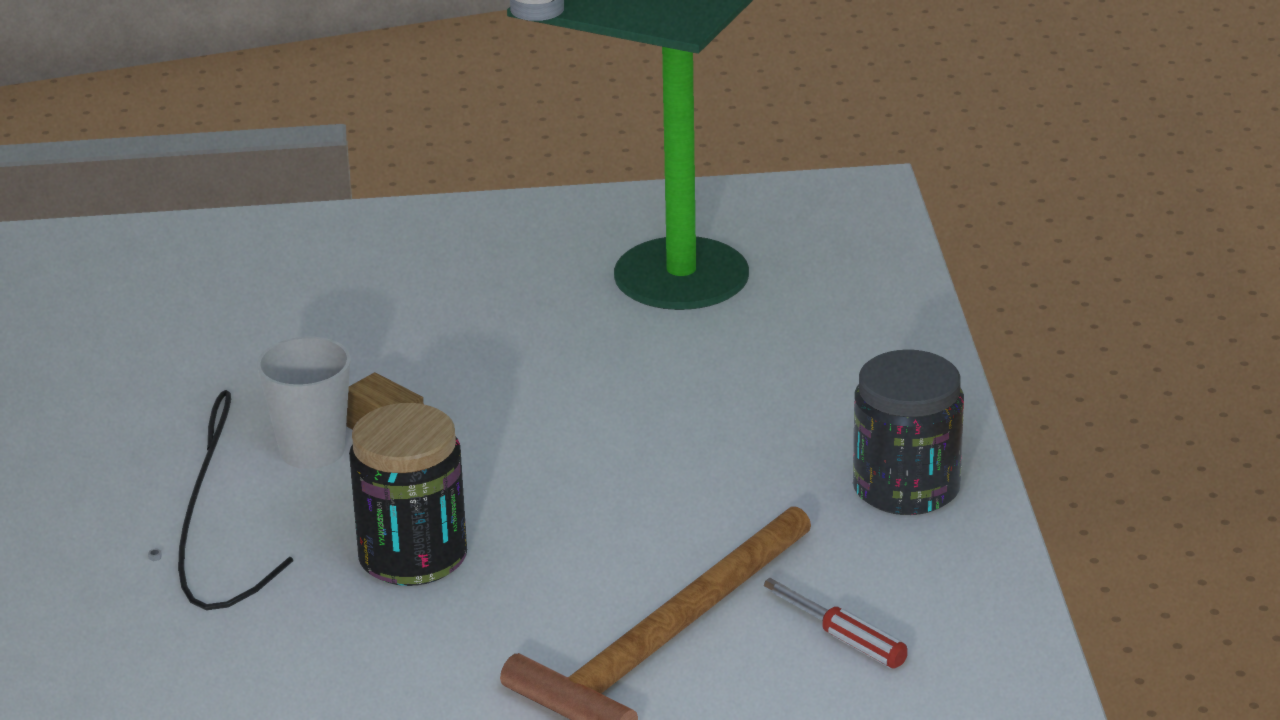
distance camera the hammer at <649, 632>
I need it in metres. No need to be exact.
2.3 m
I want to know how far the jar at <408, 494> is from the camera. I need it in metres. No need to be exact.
2.3 m
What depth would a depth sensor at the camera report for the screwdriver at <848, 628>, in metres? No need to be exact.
2.3 m
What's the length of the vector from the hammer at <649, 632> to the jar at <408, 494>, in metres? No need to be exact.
0.2 m
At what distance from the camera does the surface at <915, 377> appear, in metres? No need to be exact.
2.4 m
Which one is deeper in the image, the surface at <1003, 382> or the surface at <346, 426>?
The surface at <1003, 382>
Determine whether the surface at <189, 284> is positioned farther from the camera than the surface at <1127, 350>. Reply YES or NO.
NO
